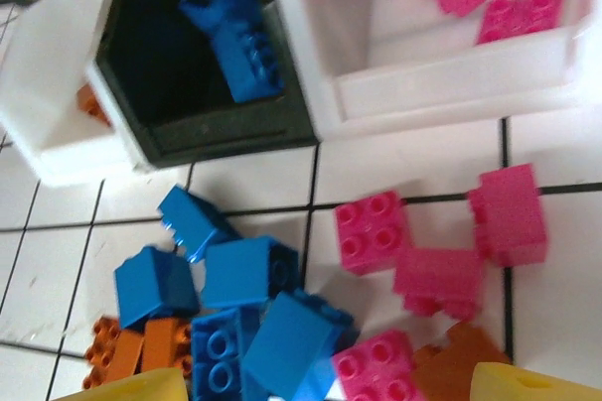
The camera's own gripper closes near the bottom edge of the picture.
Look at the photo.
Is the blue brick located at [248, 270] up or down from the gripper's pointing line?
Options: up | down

down

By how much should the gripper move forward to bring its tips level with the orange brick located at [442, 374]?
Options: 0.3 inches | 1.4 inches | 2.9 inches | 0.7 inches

1.4 inches

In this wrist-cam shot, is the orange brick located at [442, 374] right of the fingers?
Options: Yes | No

Yes

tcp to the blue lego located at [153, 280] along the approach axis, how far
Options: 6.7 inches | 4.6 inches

4.6 inches

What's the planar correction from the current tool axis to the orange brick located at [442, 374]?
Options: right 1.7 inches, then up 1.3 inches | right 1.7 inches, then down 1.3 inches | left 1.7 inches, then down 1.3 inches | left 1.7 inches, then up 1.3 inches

right 1.7 inches, then down 1.3 inches

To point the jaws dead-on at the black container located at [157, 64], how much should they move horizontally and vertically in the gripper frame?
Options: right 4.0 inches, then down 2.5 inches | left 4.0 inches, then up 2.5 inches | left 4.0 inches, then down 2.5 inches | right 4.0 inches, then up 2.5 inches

left 4.0 inches, then up 2.5 inches

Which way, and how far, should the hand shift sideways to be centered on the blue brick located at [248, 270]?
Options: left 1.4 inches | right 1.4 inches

left 1.4 inches

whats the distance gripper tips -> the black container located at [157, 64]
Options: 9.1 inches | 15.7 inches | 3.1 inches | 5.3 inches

9.1 inches

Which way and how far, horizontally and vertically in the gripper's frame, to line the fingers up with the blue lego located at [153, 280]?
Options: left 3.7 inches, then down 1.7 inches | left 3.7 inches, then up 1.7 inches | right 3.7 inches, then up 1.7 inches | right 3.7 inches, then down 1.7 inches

left 3.7 inches, then down 1.7 inches

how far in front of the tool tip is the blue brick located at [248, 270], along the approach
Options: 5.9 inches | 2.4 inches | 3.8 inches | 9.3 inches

3.8 inches

